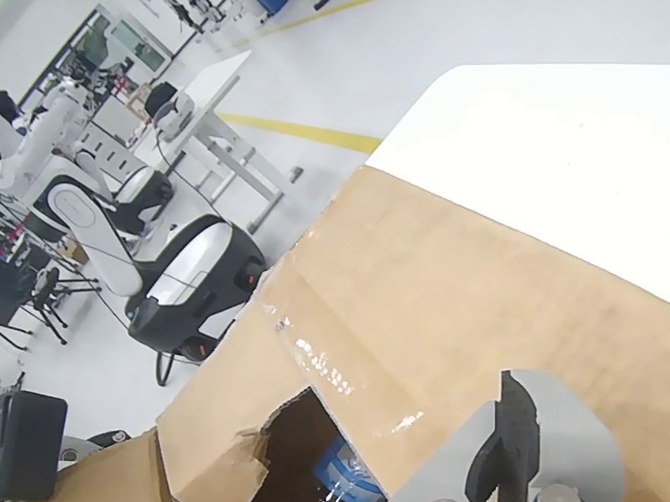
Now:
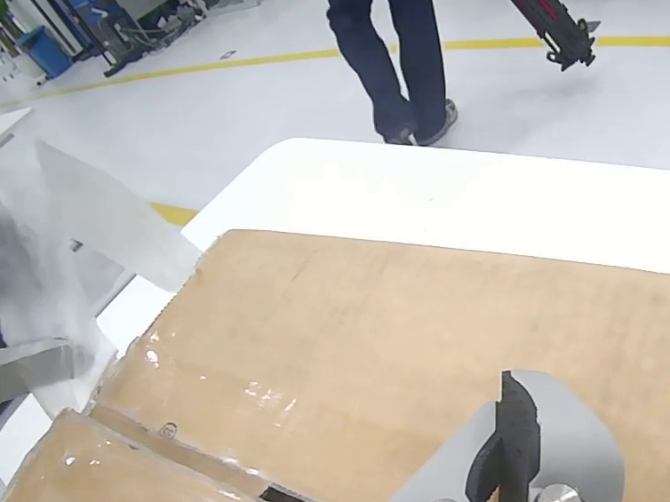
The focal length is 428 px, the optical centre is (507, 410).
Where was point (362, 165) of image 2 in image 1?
[511, 86]
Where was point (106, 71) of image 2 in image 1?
[315, 4]
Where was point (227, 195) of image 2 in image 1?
[392, 126]
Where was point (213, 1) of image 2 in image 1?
out of view
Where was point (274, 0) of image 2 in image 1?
out of view
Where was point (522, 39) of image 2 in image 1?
out of view
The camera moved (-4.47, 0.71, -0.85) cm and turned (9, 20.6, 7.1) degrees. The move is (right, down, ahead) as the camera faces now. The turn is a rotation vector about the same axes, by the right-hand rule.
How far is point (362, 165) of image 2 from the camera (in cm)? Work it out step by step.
In image 1: (511, 86)
Lens distortion: too large to triangulate
Estimated depth ≈ 54.8 cm
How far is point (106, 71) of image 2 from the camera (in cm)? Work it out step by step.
In image 1: (315, 4)
Lens distortion: too large to triangulate
Estimated depth ≈ 337.7 cm
